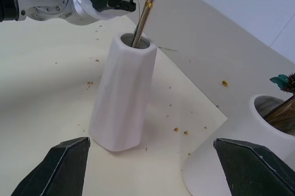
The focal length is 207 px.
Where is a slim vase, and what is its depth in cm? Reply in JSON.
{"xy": [123, 98], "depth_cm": 21.8}
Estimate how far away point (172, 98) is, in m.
0.386
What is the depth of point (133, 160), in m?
0.278
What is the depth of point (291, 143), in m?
0.174
